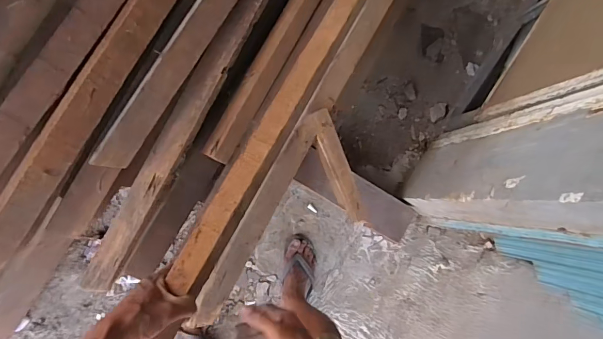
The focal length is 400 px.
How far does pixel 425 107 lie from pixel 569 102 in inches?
23.36

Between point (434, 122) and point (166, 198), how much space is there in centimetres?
89.1

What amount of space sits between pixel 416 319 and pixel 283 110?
944 millimetres

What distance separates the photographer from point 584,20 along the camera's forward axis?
2.995ft

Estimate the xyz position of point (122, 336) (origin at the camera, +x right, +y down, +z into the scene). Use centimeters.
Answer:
(-21.1, 19.8, 46.5)

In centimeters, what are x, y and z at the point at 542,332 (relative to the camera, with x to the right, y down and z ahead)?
(81.4, 54.9, 129.5)

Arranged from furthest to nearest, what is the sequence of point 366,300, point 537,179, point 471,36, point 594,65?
point 471,36 > point 366,300 > point 594,65 > point 537,179

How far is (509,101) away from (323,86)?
1.488 feet

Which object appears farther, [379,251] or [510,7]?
[510,7]

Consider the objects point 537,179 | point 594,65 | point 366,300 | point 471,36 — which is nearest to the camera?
point 537,179

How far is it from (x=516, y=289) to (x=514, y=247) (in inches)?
5.89

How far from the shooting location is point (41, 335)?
112.9 centimetres

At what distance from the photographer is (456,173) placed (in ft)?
3.210

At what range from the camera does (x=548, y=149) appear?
707 millimetres

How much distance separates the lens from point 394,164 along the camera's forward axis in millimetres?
1285

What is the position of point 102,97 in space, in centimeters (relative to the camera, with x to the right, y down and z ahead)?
(-36.9, -13.3, 75.4)

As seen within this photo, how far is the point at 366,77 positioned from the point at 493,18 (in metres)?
0.532

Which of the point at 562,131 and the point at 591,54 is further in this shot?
the point at 591,54

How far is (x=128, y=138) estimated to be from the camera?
0.782 meters

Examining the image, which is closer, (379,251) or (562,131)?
(562,131)

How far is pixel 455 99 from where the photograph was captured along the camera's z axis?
4.374 feet

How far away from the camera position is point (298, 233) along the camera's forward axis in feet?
4.063

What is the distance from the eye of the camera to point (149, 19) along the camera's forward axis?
77.7cm
